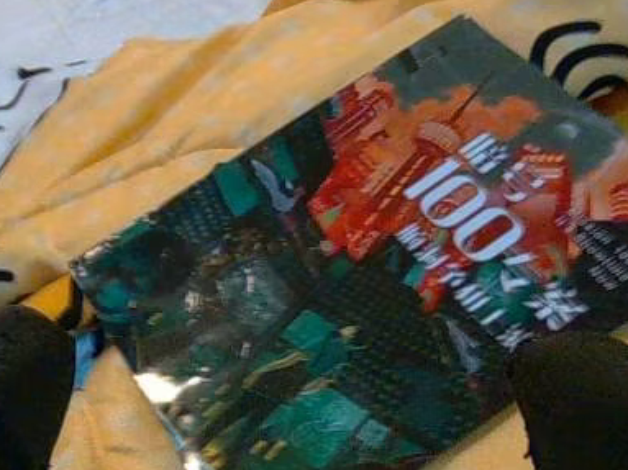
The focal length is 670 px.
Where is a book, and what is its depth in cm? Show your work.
Location: (318, 310)
Edges: (164, 421), (613, 126)
Apparent size = √((613 - 164)² + (421 - 126)²) = 537 px
Real size ≈ 20.1 cm
Distance = focal length × real size / apparent size = 670 × 20.1 / 537 = 25.1 cm
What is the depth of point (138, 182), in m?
0.297
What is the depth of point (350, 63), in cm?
29.8
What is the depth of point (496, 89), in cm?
27.0
